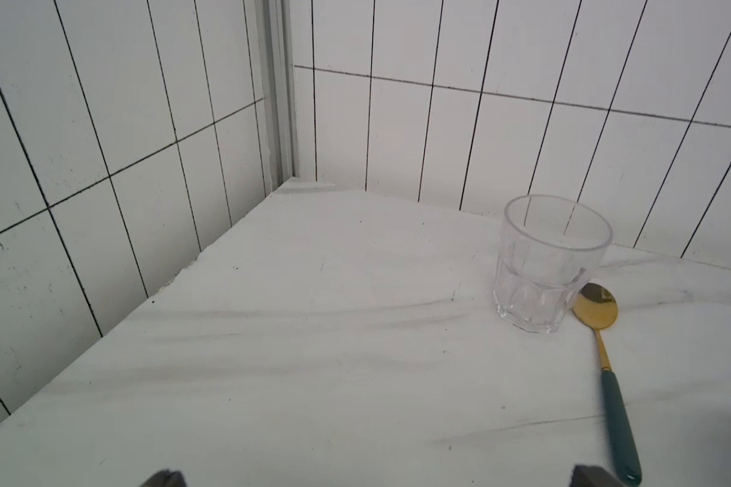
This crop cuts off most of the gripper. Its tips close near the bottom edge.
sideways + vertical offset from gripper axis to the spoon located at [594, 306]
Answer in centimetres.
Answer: right by 20.3 / down by 11.4
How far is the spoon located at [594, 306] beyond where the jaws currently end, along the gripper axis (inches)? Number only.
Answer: 9.5
